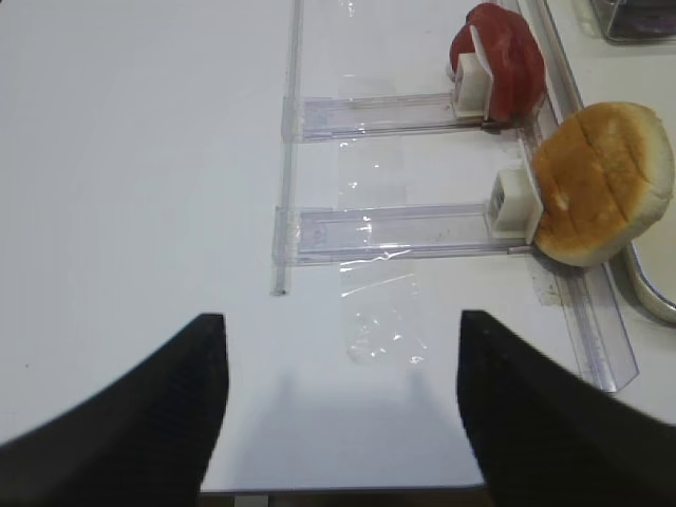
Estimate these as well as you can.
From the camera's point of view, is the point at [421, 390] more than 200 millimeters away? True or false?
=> true
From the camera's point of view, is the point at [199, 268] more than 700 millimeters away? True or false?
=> false
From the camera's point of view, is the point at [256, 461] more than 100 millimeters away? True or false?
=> true
